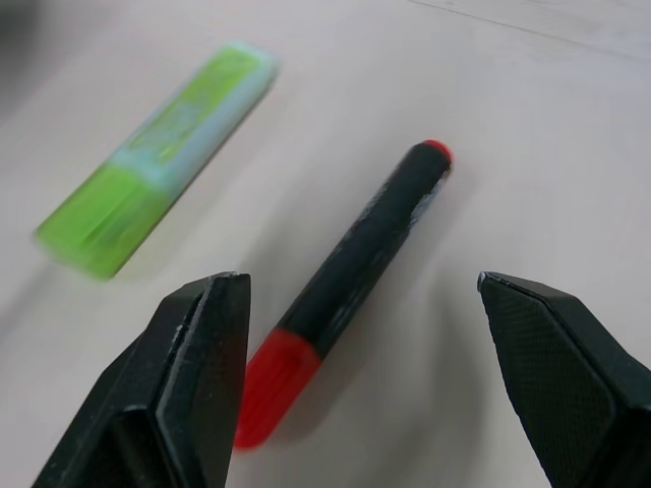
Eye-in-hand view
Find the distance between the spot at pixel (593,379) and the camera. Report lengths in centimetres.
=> 6.1 centimetres
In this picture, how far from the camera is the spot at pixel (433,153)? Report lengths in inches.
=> 5.5 inches
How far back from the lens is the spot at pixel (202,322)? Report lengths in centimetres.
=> 6.8 centimetres
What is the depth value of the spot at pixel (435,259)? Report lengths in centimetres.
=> 13.6 centimetres
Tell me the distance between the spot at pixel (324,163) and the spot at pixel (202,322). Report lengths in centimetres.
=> 9.9 centimetres
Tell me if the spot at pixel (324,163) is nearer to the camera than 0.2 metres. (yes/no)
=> Yes
